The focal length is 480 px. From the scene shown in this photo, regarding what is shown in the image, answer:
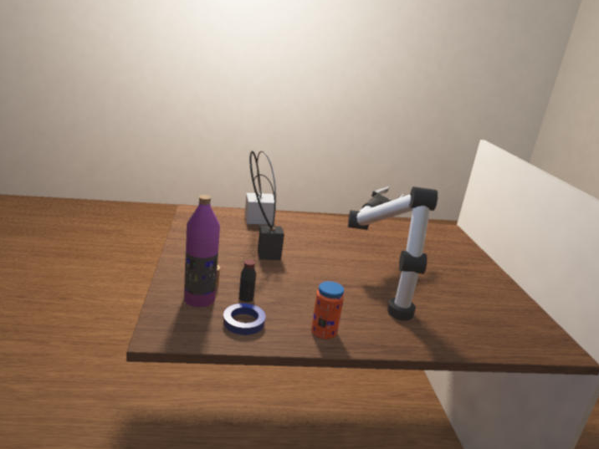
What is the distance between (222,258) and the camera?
1.597 metres

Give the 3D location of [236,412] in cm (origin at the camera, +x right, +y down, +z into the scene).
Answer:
(-26.7, 79.4, 201.3)

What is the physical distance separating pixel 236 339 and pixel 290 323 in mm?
168

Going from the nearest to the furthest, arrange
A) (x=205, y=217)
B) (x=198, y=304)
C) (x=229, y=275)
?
1. (x=205, y=217)
2. (x=198, y=304)
3. (x=229, y=275)

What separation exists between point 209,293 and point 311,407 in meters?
1.032

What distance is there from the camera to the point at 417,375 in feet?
7.824

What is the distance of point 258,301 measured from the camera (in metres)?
1.386

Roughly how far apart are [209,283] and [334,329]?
0.360m

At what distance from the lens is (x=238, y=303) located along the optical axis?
1365 millimetres

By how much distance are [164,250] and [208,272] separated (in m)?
0.378

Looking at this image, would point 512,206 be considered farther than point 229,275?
Yes

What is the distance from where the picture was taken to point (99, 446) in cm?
178.2

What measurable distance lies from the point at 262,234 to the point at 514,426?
3.624 ft

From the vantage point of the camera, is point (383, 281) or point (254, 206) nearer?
point (383, 281)

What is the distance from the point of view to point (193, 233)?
1237 mm

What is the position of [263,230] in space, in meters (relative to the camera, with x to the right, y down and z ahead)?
(-0.123, 0.020, 1.604)

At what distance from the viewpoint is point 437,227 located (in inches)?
83.55

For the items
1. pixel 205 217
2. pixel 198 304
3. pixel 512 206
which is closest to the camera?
pixel 205 217

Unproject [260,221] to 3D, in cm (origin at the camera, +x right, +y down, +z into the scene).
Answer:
(-15.5, -1.3, 189.1)

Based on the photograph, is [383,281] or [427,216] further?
[383,281]

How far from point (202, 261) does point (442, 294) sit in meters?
0.798

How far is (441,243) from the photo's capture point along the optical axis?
1953mm

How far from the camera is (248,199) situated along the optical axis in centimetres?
187.3
